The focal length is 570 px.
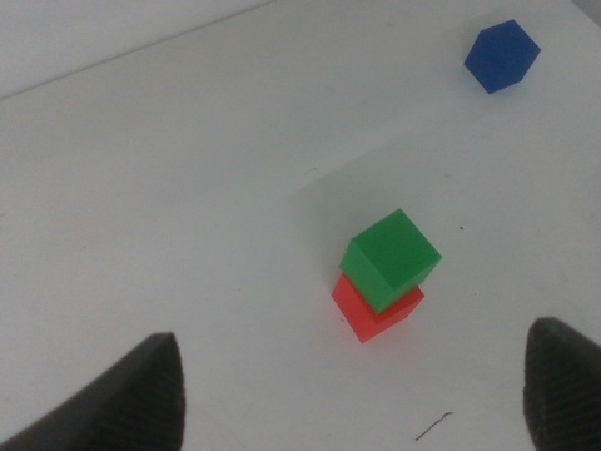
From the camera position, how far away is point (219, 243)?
0.53 metres

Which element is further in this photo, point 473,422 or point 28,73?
point 28,73

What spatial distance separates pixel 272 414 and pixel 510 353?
0.21 m

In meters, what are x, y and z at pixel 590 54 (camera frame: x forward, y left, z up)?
(0.699, -0.367, 0.217)

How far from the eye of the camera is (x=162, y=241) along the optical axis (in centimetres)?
52.3

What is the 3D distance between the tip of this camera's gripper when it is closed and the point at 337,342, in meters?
0.37

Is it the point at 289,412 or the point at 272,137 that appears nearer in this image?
the point at 289,412

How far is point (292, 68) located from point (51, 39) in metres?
0.25

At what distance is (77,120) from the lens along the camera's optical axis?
58.4 cm

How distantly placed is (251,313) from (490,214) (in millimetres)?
259

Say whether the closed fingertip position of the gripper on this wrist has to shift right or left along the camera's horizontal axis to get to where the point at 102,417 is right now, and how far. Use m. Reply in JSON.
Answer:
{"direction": "left", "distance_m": 0.042}

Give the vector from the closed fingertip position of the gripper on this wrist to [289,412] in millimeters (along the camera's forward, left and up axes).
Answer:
(333, 20, -117)

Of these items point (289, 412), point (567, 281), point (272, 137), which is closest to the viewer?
point (289, 412)

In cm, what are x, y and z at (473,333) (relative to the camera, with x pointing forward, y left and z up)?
(49.4, -15.3, -9.6)

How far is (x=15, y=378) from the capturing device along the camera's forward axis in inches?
17.79

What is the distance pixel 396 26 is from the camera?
70.2cm

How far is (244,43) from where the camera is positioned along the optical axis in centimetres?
66.4

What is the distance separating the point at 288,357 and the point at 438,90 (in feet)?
1.18

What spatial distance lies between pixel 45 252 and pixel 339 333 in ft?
0.86

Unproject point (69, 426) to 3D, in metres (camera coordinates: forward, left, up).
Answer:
(0.085, 0.033, -0.029)

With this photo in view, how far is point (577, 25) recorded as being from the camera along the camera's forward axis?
2.387ft

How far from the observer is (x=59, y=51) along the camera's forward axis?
546 millimetres

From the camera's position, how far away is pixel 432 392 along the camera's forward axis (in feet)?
1.53

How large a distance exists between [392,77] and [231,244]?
0.943ft

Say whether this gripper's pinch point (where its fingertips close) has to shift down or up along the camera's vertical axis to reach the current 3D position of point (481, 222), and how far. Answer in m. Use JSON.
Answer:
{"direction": "up", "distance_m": 0.034}

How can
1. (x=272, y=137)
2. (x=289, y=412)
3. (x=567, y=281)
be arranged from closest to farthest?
(x=289, y=412)
(x=567, y=281)
(x=272, y=137)
